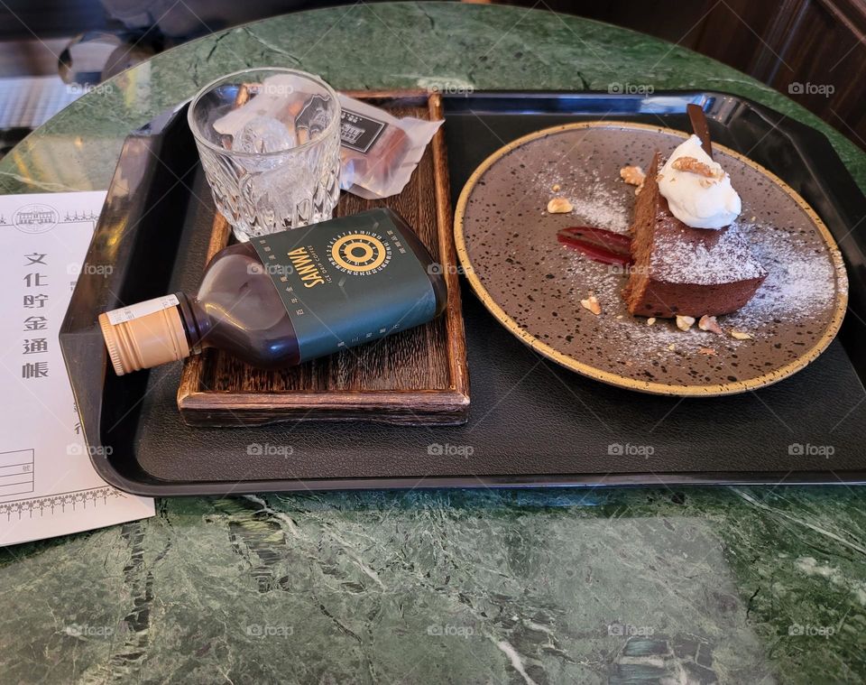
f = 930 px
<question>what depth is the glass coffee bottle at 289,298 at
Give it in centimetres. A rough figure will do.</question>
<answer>I'd say 44 cm.</answer>
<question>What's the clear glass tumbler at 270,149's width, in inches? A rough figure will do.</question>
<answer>About 3 in across.</answer>
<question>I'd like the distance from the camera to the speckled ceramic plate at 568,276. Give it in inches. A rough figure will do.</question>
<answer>It's roughly 20 in from the lens.</answer>
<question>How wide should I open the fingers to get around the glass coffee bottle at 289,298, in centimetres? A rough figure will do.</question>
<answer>roughly 6 cm</answer>
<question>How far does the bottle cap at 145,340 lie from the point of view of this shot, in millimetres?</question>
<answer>The bottle cap at 145,340 sits about 424 mm away.</answer>
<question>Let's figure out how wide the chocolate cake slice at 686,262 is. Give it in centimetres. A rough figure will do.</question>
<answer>I'd estimate 7 cm.</answer>
